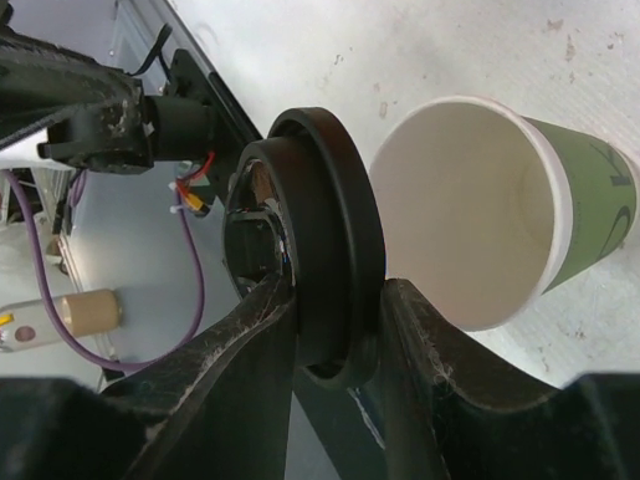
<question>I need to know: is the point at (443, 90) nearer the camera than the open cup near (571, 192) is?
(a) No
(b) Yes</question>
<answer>a</answer>
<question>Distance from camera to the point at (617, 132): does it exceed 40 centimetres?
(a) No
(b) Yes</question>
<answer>a</answer>
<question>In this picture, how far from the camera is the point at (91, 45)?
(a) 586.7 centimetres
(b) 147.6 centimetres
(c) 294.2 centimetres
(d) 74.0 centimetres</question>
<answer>d</answer>
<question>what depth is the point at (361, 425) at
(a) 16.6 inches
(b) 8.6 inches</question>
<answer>a</answer>
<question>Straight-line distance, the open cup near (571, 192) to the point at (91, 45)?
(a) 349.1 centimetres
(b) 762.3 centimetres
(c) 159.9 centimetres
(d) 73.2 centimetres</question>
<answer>d</answer>
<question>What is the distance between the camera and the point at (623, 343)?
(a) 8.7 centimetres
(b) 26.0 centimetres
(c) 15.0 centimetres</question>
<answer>b</answer>
